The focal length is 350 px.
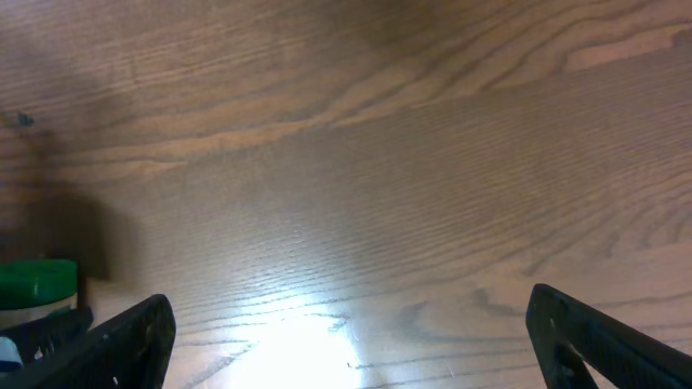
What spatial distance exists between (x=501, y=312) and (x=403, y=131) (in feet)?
0.65

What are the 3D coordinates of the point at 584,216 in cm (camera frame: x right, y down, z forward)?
(22.9, 2.2, 32.9)

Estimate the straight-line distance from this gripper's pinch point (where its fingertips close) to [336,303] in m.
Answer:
0.25

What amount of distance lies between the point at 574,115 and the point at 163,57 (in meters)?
0.39

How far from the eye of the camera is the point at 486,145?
1.072 feet

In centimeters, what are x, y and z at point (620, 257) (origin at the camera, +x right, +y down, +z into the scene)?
(26.4, 6.2, 33.0)

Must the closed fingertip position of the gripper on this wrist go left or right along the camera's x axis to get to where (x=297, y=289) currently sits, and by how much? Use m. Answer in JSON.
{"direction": "left", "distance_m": 0.043}

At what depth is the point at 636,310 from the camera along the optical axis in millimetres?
332

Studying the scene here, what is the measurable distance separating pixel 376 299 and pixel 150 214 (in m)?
0.23

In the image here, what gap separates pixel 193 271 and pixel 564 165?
1.200ft

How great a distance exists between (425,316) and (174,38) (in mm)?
352

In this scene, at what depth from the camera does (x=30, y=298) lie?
0.27 m

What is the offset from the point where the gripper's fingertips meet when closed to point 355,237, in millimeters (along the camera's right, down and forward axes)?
(12, 7, 236)

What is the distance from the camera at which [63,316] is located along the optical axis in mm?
274

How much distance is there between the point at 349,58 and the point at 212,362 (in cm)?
31.8

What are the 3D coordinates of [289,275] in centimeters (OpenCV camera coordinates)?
(-5.1, 7.8, 33.3)

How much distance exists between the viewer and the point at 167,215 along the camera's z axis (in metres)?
0.33

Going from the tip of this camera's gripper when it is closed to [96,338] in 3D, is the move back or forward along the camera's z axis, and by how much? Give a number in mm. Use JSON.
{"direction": "back", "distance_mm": 25}

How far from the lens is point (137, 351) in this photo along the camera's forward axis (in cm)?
8.0

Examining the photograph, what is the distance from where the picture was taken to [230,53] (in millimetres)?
324

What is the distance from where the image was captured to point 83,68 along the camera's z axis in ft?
1.07

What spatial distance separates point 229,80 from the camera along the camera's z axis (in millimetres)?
325
